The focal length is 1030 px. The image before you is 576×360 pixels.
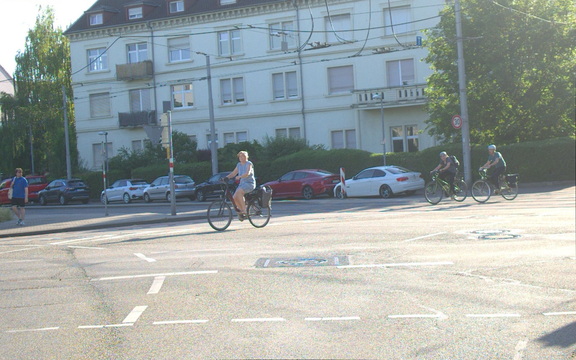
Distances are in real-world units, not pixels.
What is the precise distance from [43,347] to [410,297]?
13.2 ft

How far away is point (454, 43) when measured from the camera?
5362 cm

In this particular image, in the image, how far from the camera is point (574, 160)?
43231 mm

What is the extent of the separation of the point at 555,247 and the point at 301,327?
7.24m

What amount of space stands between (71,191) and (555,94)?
1275 inches

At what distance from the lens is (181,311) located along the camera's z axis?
10.2 metres

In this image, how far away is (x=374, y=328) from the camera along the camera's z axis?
8957 mm

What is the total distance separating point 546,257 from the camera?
1396 cm

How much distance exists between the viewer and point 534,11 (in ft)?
165

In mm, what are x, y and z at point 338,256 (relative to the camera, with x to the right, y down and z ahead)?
(763, 1157, 14963)

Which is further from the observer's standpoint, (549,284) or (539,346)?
(549,284)

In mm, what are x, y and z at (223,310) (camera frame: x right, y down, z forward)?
(-617, 1313, 10101)

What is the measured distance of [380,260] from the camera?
46.6 ft

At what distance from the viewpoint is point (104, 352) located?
327 inches

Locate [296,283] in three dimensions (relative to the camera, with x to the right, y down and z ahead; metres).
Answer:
(0.12, 1.24, 12.03)

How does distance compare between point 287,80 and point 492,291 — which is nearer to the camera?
point 492,291

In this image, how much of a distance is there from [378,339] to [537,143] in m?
36.6

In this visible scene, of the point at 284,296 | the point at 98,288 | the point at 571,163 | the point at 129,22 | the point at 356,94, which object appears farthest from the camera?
the point at 129,22

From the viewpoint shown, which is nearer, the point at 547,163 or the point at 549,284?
the point at 549,284

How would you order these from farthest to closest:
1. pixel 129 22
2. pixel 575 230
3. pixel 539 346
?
pixel 129 22
pixel 575 230
pixel 539 346

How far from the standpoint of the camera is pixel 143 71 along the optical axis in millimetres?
77937

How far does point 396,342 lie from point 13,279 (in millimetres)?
7400

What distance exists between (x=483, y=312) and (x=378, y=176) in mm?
35812
